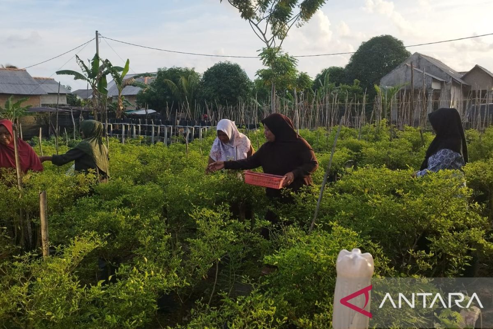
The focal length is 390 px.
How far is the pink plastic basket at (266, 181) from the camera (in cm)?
350.4
